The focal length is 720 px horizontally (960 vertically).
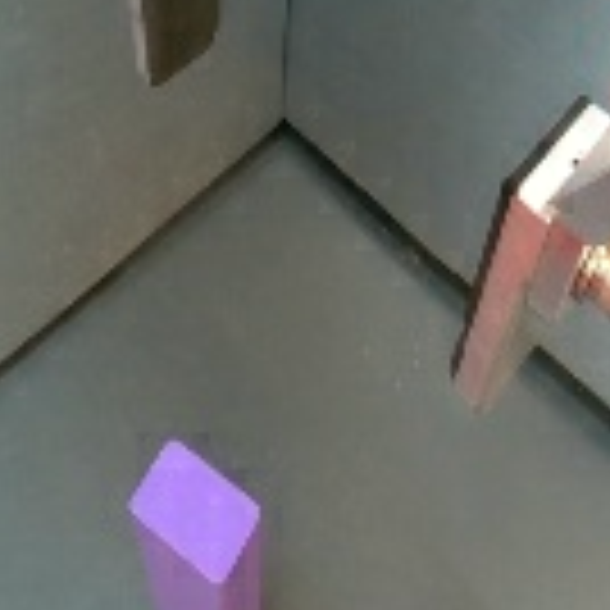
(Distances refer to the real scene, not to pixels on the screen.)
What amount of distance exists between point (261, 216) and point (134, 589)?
16.7 cm

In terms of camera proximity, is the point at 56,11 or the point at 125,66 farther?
the point at 125,66

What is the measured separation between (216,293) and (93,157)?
0.08 metres

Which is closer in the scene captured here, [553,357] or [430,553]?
[430,553]

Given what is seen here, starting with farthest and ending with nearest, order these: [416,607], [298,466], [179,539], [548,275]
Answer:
[298,466], [416,607], [179,539], [548,275]

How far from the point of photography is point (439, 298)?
14.46 inches

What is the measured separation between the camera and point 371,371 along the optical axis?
13.56 inches

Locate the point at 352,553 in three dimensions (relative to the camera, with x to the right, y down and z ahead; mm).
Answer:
(20, 78, 300)

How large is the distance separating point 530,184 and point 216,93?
0.976ft

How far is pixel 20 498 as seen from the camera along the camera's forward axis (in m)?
0.30

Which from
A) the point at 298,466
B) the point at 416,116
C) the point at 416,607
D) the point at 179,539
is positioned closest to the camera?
the point at 179,539

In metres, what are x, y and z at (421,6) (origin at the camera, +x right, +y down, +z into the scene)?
(0.060, -0.117, 0.379)

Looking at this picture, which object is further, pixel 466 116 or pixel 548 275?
pixel 466 116

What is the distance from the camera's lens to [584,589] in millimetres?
297

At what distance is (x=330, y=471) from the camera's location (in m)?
0.32

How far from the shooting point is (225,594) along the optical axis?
192 millimetres

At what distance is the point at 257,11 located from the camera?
0.40 m

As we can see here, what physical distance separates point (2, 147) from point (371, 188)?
18.7 cm

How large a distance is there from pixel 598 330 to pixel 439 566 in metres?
0.11

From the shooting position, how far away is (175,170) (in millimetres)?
376

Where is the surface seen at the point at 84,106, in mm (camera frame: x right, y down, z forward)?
(-108, -73, 346)

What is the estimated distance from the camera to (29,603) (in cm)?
28.1

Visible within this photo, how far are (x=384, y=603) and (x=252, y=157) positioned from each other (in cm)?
20.5
